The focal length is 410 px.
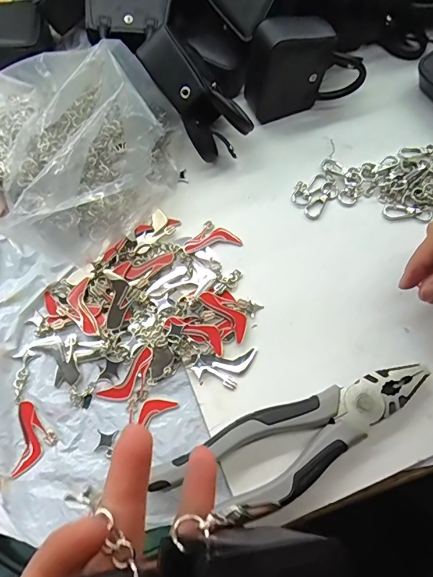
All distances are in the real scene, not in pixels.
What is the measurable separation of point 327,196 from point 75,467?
0.927 feet

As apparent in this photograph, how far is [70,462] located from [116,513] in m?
0.148

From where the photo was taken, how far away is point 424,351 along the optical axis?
0.298 m

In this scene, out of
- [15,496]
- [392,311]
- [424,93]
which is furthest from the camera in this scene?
[424,93]

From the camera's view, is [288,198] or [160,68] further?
[288,198]

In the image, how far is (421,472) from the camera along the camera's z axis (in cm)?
26.7

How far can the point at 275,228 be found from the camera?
0.343 m

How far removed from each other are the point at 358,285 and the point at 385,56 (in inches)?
10.25

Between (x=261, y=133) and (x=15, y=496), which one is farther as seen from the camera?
(x=261, y=133)

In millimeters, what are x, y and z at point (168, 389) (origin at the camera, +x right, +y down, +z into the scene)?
(-34, 71, 289)

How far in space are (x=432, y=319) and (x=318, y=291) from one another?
8.7 cm

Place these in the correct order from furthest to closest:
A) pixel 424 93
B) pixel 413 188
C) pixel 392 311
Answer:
pixel 424 93 → pixel 413 188 → pixel 392 311

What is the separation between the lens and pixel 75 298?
0.311 metres

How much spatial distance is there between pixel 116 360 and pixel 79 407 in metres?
0.039

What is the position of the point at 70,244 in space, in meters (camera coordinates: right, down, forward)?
(-0.115, -0.034, 0.324)

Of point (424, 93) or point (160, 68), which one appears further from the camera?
point (424, 93)

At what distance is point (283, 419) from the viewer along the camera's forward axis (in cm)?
26.4

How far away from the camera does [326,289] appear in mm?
320

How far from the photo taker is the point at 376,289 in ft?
1.054

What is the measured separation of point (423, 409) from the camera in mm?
282

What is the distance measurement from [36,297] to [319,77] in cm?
30.3

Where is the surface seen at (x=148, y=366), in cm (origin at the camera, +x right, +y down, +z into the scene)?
(-4.8, 5.5, 29.2)

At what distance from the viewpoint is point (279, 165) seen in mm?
370
